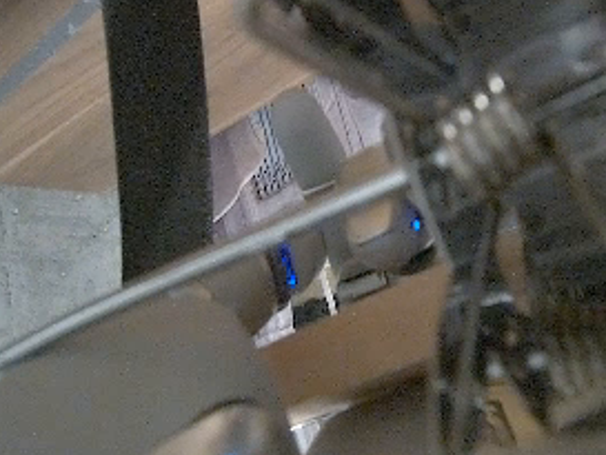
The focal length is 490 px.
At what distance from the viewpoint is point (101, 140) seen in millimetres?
725

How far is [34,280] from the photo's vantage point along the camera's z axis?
0.809 m

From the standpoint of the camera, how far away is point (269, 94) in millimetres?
664

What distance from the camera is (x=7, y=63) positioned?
536mm

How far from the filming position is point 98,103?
627mm

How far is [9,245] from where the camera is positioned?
0.800m

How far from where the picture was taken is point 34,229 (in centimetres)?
82.9

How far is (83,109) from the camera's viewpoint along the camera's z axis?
25.09 inches
